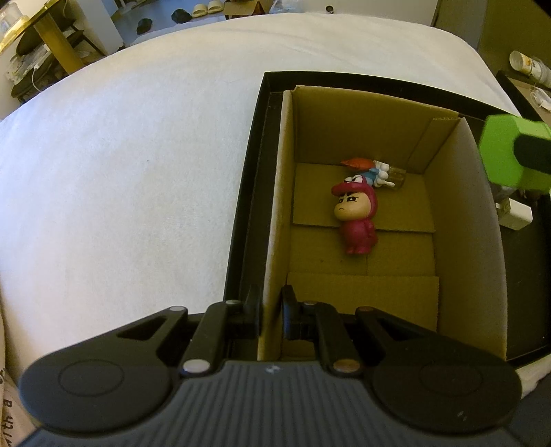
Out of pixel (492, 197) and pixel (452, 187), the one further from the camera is pixel (452, 187).
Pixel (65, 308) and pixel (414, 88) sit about 20.0 inches from each other.
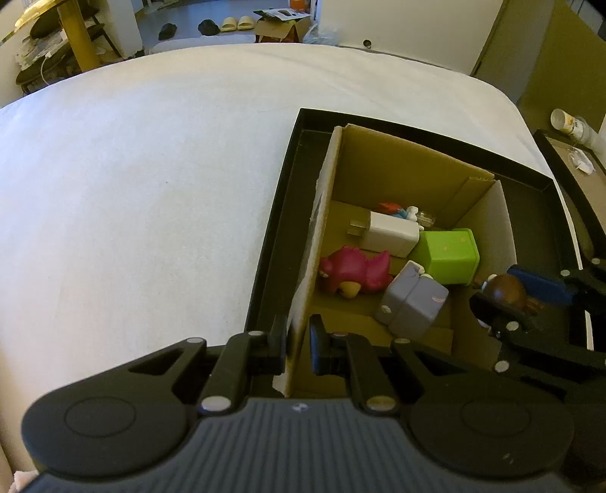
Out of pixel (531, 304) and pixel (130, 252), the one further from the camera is pixel (130, 252).
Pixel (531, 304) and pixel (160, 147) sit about 15.5 inches from each other.
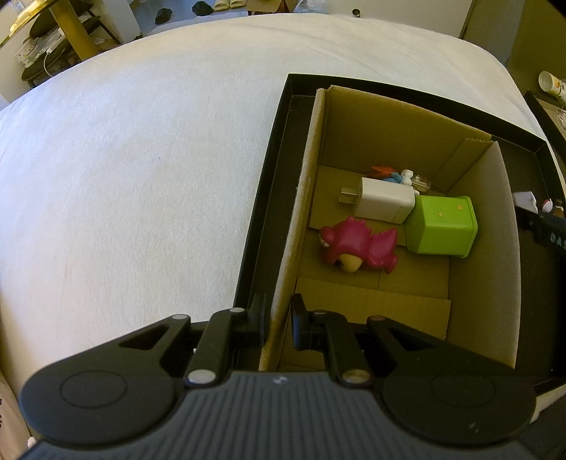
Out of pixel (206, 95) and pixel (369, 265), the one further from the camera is pixel (206, 95).
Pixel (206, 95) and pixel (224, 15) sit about 53.4 inches from each other.
